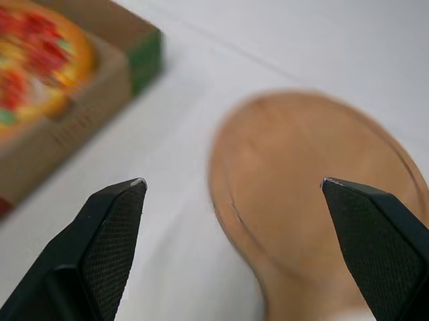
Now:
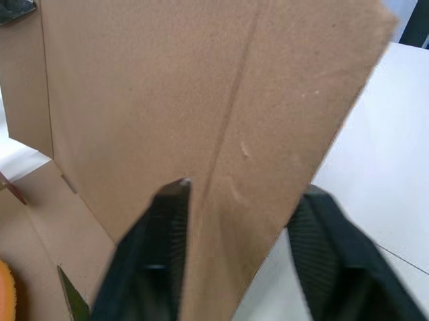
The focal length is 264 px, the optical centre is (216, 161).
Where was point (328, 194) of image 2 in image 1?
on the gripper
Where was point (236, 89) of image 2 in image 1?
out of view
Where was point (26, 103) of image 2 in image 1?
out of view
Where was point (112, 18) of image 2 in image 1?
out of view
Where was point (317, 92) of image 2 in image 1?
out of view
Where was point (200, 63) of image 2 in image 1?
out of view
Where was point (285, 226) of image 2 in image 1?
on the gripper
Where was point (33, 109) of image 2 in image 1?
out of view
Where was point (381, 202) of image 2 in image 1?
[234, 26]
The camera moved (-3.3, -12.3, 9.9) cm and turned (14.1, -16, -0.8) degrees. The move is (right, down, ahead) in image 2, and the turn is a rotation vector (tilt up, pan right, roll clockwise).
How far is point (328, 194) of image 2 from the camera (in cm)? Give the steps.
Match in image 1: it moves with the camera, so can't triangulate
Depth by eye ~ 7.2 cm
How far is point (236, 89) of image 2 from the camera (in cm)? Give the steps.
Match in image 1: out of view, so can't triangulate
Depth by eye ~ 8.5 cm
